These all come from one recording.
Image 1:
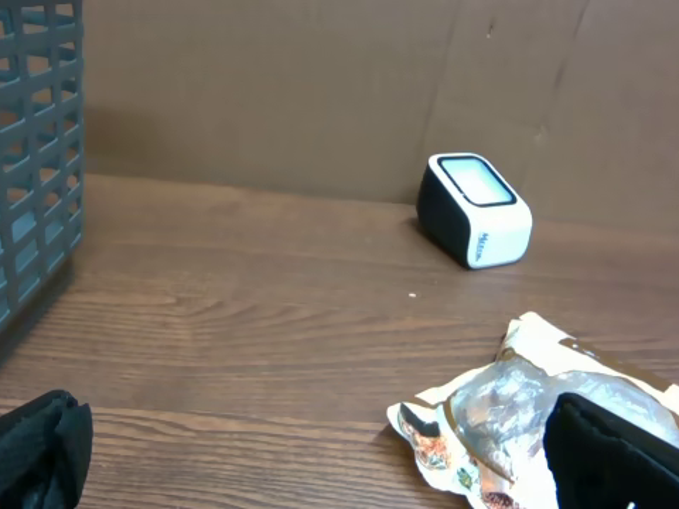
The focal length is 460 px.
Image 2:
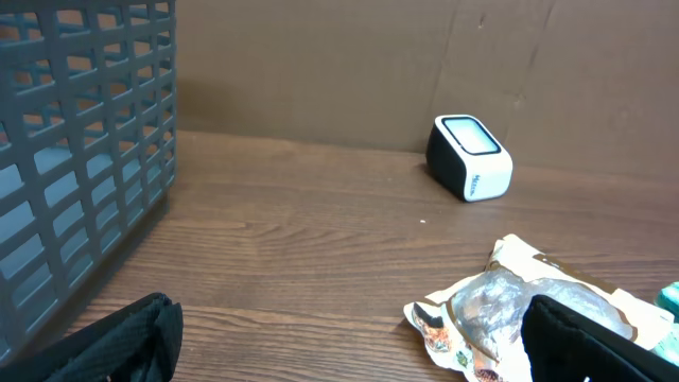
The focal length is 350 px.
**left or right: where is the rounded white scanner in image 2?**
Right.

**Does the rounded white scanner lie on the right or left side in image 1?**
Right.

